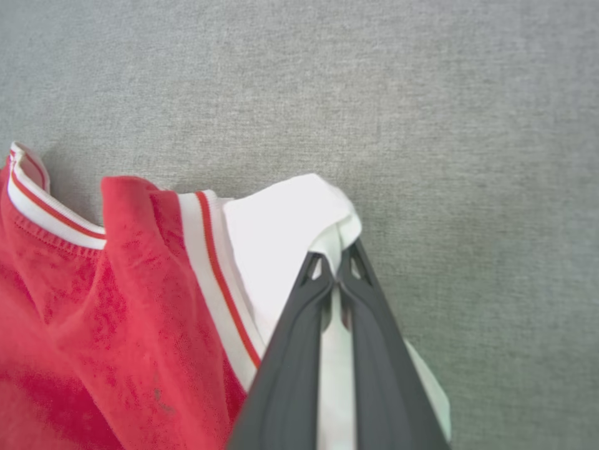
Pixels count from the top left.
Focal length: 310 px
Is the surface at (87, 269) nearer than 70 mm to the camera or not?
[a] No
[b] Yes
[a] No
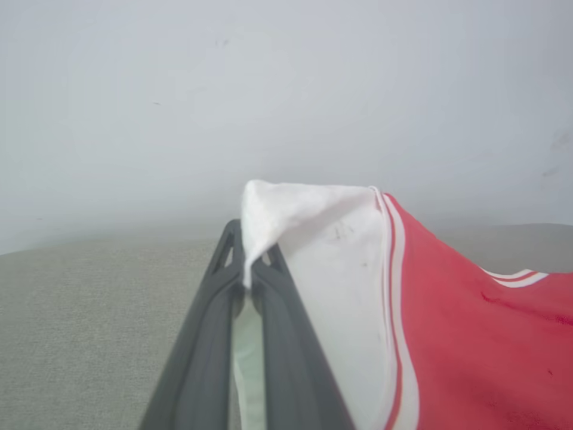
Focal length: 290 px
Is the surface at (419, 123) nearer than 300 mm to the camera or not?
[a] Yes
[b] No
[b] No
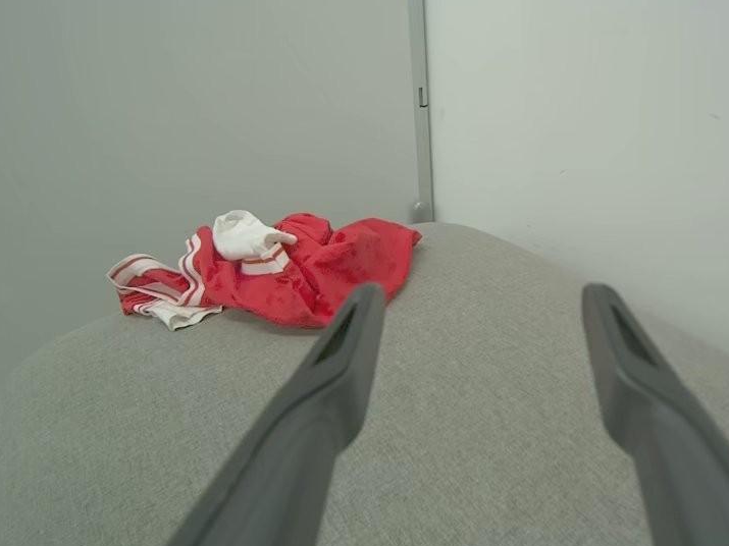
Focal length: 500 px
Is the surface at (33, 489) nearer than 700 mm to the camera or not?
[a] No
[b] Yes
[b] Yes
